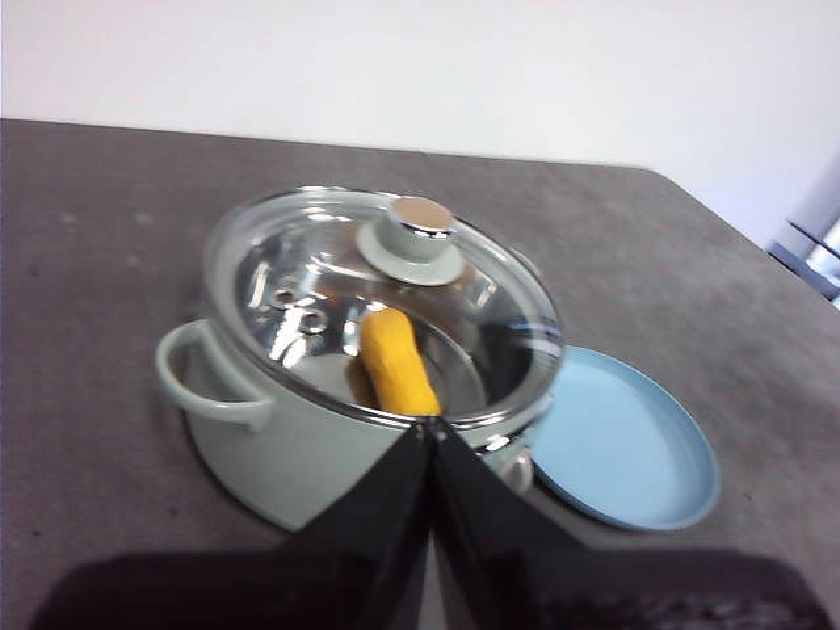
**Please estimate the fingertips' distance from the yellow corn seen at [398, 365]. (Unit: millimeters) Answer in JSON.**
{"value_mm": 288}

